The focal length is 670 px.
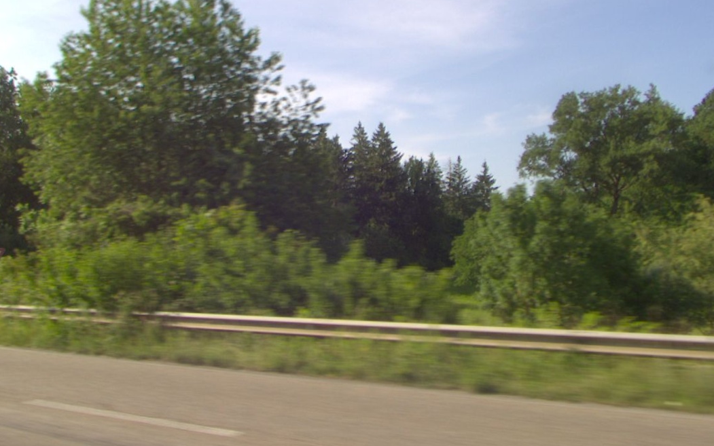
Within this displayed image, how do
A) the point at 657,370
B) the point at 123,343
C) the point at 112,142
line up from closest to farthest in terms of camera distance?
the point at 657,370 < the point at 123,343 < the point at 112,142

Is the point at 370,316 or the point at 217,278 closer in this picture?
the point at 370,316

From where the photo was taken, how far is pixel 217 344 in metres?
11.7

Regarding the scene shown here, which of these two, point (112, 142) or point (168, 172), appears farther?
point (112, 142)

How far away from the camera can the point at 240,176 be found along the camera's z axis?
62.6 feet

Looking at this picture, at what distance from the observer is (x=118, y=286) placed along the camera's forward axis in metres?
13.3

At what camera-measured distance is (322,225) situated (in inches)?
897

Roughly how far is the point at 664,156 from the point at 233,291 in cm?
7652

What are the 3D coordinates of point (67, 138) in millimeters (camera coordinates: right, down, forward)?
(-8535, -2407, 19048)

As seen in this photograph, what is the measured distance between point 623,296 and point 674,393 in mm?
30686

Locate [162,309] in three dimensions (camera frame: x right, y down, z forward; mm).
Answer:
(-3889, 1642, 12871)

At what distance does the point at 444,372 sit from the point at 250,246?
5460mm

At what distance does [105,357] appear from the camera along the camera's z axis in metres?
11.9

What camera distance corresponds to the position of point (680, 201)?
266 ft

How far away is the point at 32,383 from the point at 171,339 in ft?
10.9

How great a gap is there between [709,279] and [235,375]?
4077 centimetres

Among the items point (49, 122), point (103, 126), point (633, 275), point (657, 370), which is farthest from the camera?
point (633, 275)

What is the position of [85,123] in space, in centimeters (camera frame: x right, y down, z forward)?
(-800, -282, 1914)

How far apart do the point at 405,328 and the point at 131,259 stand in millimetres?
6179

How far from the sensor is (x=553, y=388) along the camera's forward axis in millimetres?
8602

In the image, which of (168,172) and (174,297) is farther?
(168,172)

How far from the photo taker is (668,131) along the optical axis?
85.1 meters

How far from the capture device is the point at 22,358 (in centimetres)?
1146
